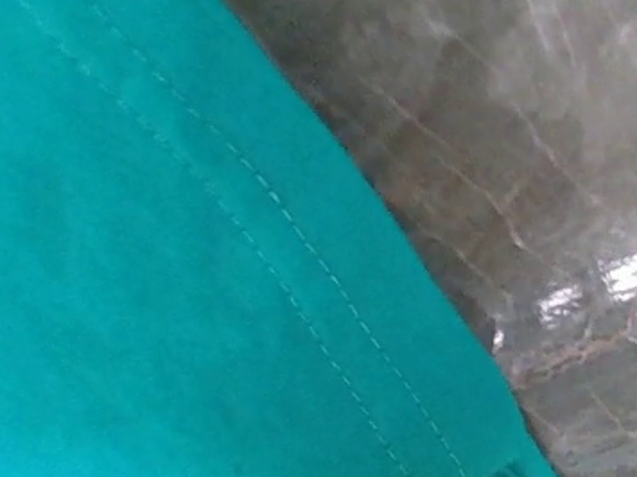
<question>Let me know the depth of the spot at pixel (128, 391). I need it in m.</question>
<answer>The camera is 0.112 m from the spot at pixel (128, 391).</answer>
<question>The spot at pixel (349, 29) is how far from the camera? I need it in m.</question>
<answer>Its depth is about 0.095 m.</answer>
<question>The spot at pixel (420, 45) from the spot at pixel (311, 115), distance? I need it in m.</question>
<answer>Just about 0.017 m.</answer>
